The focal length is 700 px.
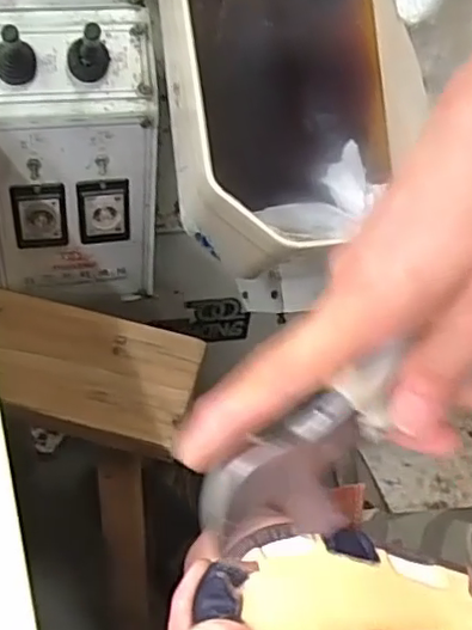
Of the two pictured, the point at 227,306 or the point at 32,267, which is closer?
the point at 32,267

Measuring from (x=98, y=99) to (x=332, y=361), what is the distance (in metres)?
0.527

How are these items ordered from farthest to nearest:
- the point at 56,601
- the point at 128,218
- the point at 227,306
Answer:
the point at 227,306
the point at 56,601
the point at 128,218

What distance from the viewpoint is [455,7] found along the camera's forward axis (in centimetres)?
44.4

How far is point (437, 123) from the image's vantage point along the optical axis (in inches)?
9.77

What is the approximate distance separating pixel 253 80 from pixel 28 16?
0.235m

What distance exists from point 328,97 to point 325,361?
0.545 m

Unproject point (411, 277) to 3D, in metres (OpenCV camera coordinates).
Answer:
(0.056, -0.012, 0.226)

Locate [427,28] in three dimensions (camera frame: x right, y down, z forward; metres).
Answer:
(0.124, -0.186, 0.452)

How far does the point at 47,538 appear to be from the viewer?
1187 millimetres

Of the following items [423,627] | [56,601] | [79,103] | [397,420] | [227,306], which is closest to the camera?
[397,420]

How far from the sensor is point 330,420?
268 millimetres

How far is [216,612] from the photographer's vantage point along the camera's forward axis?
0.957 feet

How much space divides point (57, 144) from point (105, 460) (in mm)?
330

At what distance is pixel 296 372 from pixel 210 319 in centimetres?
90.7

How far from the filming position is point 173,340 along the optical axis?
787 mm

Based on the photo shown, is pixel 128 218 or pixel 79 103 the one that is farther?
pixel 128 218

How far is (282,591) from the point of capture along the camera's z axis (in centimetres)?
30.1

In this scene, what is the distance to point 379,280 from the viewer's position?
0.758 ft

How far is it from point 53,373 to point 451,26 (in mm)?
508

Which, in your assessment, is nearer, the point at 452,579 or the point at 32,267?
the point at 452,579

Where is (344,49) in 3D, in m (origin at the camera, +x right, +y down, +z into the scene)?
(0.114, -0.277, 0.725)

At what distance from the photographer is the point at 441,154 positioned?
0.239m
